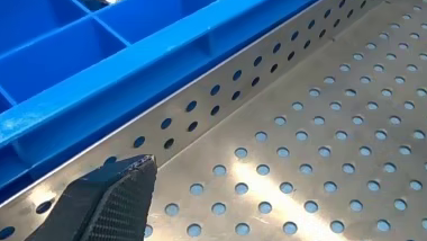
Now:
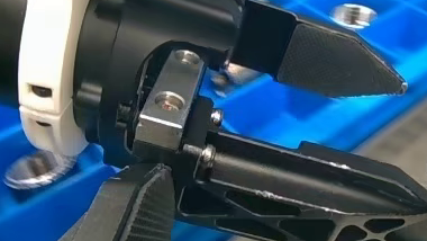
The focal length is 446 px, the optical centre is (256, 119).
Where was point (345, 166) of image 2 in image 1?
moved
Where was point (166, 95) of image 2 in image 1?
moved
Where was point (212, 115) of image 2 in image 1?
moved
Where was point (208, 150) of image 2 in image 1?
moved
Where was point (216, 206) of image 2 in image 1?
moved
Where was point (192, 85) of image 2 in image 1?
moved
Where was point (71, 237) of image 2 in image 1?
on the gripper
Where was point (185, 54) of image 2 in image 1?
moved
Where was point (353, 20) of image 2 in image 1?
out of view
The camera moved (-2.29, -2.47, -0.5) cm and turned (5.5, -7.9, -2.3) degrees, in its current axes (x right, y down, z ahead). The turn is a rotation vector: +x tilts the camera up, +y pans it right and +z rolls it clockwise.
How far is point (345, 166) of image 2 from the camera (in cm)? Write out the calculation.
In image 1: it moved, so can't triangulate
Estimated depth ~ 11.0 cm
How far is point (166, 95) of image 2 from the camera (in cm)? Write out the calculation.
In image 1: it moved, so can't triangulate
Estimated depth ~ 10.6 cm
